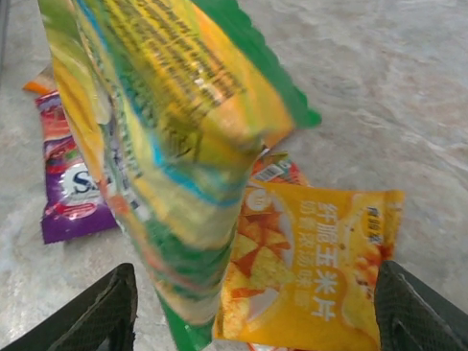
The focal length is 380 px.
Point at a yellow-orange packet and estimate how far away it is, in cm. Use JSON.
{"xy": [322, 270], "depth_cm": 27.7}
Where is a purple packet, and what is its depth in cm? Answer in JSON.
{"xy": [74, 193], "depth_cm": 31.6}
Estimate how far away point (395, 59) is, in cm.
51.3
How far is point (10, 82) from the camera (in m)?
0.423
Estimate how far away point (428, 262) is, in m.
0.341
